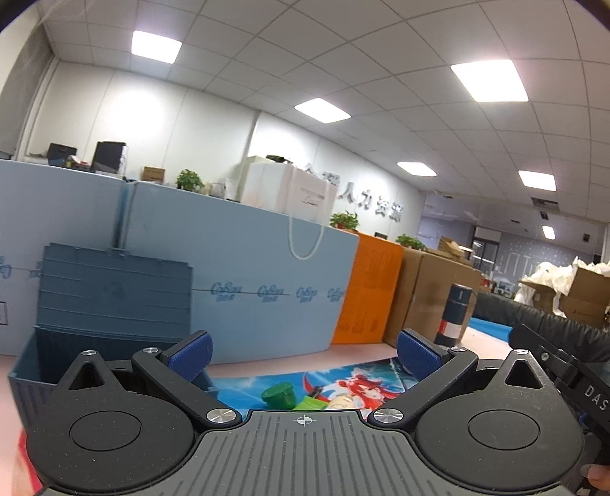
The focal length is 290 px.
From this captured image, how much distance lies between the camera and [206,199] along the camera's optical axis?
37.8 cm

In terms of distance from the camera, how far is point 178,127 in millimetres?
3285

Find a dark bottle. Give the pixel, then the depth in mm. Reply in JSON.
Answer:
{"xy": [455, 313], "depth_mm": 680}

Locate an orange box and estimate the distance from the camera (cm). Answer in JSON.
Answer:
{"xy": [374, 290], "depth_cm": 72.0}

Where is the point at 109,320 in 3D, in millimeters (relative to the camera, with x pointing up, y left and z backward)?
(-66, 228, -270)

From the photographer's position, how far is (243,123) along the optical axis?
377.5 cm

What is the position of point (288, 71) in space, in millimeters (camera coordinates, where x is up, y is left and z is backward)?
(2060, 193, -2545)

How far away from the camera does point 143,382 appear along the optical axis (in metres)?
0.080

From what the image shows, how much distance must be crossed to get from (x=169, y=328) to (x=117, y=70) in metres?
4.213

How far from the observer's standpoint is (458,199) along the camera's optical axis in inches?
216.10

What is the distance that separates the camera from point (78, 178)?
10.54 inches

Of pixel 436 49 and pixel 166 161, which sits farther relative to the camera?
pixel 166 161

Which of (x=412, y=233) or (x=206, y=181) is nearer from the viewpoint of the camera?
(x=206, y=181)

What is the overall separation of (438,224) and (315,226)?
6.229m

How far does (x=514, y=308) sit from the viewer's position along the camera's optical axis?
1361mm

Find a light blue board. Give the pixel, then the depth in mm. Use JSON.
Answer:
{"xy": [248, 275], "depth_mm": 451}

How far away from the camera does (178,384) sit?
72 millimetres

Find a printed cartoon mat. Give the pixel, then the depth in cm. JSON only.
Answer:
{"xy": [343, 381], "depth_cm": 50.3}

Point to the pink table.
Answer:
(484, 343)

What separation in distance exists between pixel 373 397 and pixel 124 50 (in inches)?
152.25

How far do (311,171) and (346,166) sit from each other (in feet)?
2.557

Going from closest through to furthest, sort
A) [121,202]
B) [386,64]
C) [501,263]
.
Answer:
[121,202] → [386,64] → [501,263]
